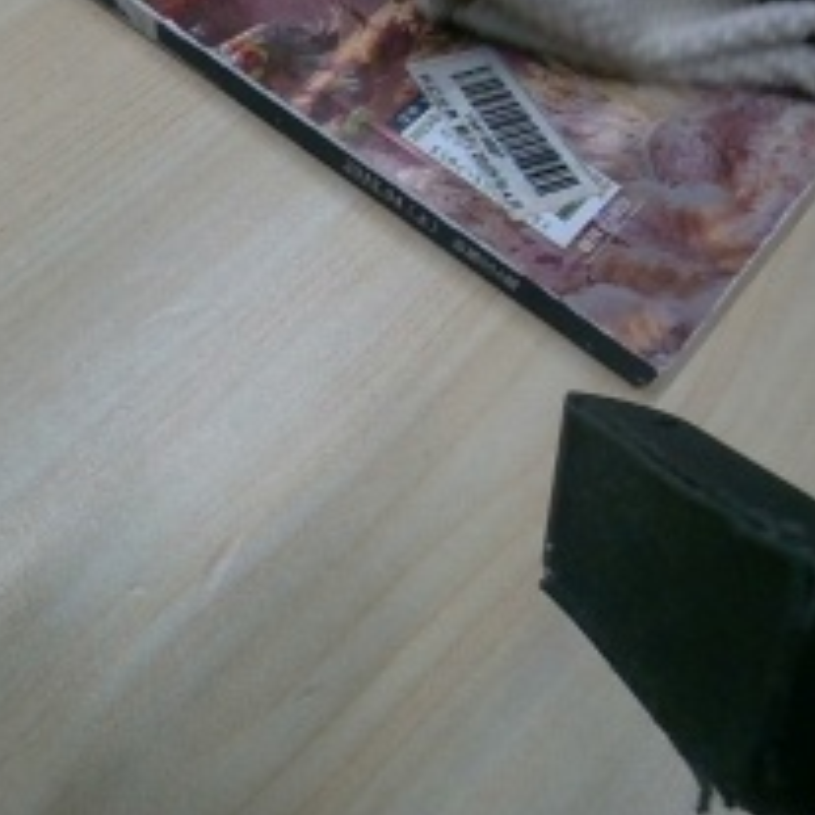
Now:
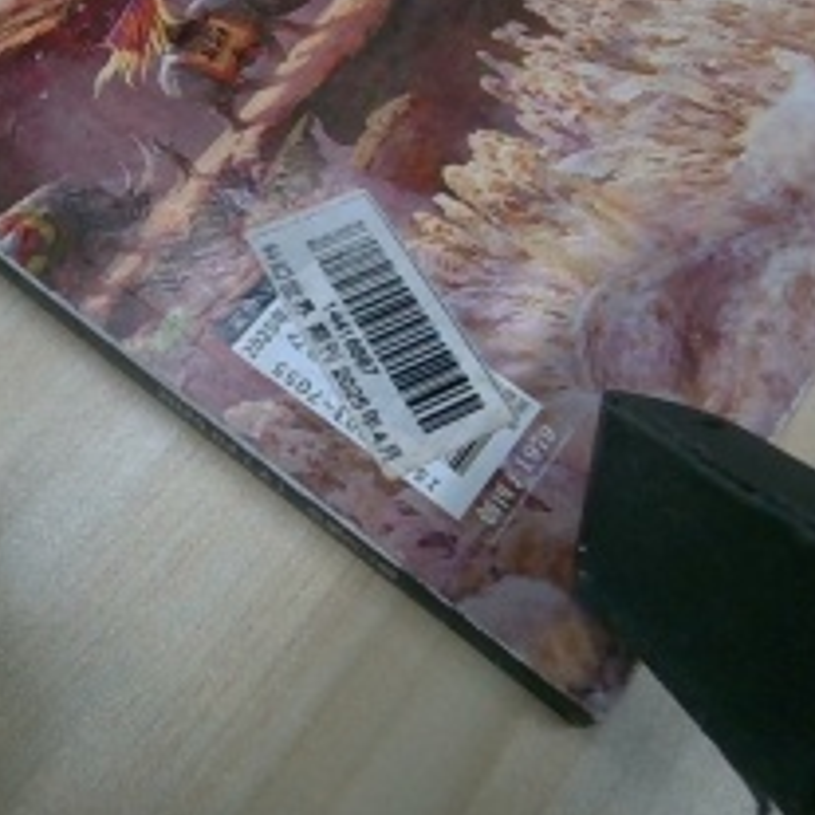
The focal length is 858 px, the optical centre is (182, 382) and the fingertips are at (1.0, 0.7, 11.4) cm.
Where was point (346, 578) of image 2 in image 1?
[475, 297]
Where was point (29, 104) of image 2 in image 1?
out of view
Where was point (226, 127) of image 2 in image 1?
out of view
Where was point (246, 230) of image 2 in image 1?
[407, 63]
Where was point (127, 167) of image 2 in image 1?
[320, 17]
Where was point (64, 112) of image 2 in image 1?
out of view
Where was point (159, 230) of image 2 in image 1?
[345, 58]
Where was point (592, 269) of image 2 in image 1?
[655, 109]
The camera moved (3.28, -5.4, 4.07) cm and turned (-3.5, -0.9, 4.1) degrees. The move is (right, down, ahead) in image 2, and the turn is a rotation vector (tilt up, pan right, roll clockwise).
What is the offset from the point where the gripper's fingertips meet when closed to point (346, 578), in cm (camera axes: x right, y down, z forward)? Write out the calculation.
Same point in image 1: (475, 297)
Lens distortion: small
Without the rotation = (475, 297) rotated by (3.5, 0.9, -4.1) degrees = (484, 222)
Disparity in y = 222 - 578 = -356 px
Pixels from centre = 222 - 382 = -160 px
Depth = (focal length * move down - pixels from centre * move ahead) / disparity = (858 * (-5.4) - (-160) * 4.07) / (-356) = (-4633.2 - (-651.2)) / (-356) = -3982 / (-356) = 11.2 cm
Right of the camera = (x - centre x) * depth / focal length = (346 - 182) * 11.2 / 858 = 2.1 cm
Down from the camera = (y - centre y) * depth / focal length = (578 - 382) * 11.2 / 858 = 2.6 cm
From the fingertips = (right, down, depth) - fingertips = (2.1, 2.6, 11.2) - (1.0, 0.7, 11.4) = (1.1, 1.9, -0.2) cm
Is that point where the fingertips would close? maybe
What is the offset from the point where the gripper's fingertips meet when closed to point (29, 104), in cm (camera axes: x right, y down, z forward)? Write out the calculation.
Same point in image 1: out of view, so can't triangulate
Depth by eye ≈ 13.0 cm
Right of the camera = (x - centre x) * depth / focal length = (29 - 182) * 13.0 / 858 = -2.3 cm
Down from the camera = (y - centre y) * depth / focal length = (104 - 382) * 13.0 / 858 = -4.2 cm
From the fingertips = (right, down, depth) - fingertips = (-2.3, -4.2, 13.0) - (1.0, 0.7, 11.4) = (-3.3, -4.9, 1.6) cm
Is that point where the fingertips would close? no
